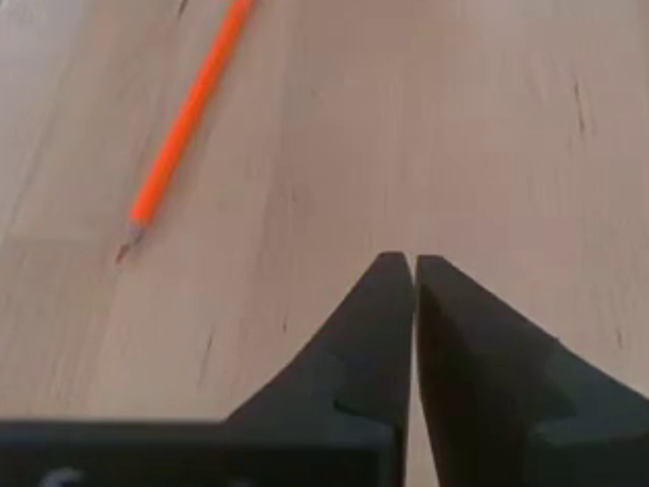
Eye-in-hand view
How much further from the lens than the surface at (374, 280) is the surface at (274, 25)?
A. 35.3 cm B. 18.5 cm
B. 18.5 cm
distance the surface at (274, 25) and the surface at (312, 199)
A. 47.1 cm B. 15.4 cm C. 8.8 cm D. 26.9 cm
C. 8.8 cm
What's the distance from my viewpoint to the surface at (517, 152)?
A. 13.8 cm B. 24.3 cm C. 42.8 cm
B. 24.3 cm
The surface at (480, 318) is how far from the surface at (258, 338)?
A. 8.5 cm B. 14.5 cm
B. 14.5 cm
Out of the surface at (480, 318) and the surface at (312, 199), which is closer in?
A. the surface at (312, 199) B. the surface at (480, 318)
B. the surface at (480, 318)
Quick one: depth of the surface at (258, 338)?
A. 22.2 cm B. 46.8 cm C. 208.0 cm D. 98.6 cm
A. 22.2 cm
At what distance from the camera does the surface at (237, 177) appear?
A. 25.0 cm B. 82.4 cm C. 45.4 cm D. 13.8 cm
A. 25.0 cm
